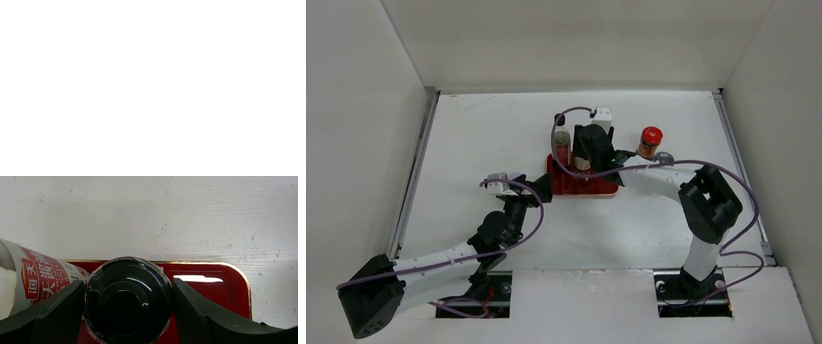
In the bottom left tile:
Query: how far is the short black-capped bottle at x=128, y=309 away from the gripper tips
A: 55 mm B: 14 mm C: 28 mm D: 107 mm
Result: C: 28 mm
